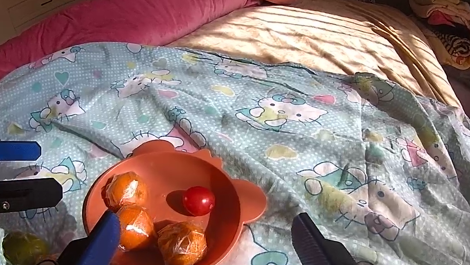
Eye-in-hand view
Scanning the image right to left, which of the red tomato @ [198, 198] or the green fruit @ [23, 247] would the arm reach last? the green fruit
Which of the red tomato @ [198, 198] or the green fruit @ [23, 247] has the larger y coordinate if y increases upward in the image? the red tomato
Would it be wrong to deny that the red tomato @ [198, 198] is to the left of the green fruit @ [23, 247], from the camera's perspective? no
